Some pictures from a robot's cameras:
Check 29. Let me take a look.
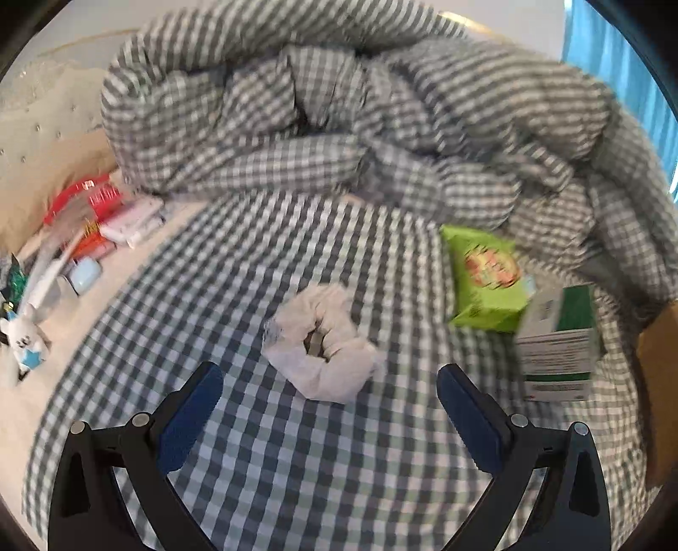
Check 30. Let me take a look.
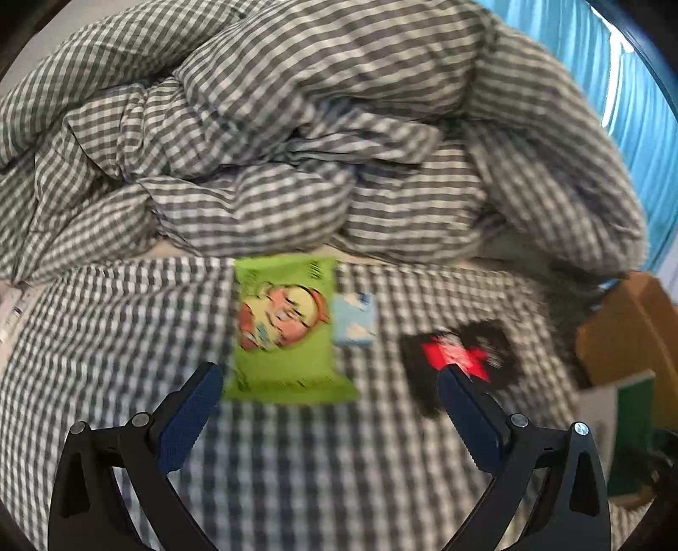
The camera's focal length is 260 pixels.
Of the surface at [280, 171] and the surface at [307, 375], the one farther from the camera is the surface at [280, 171].
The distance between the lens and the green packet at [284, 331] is 195 mm.
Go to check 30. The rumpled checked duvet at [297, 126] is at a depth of 214 mm.
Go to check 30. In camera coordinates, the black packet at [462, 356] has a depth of 211 mm.
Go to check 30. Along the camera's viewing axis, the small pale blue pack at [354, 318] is 236 mm out.
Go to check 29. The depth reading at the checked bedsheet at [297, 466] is 144 mm.
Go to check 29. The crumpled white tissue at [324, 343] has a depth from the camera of 192 mm.
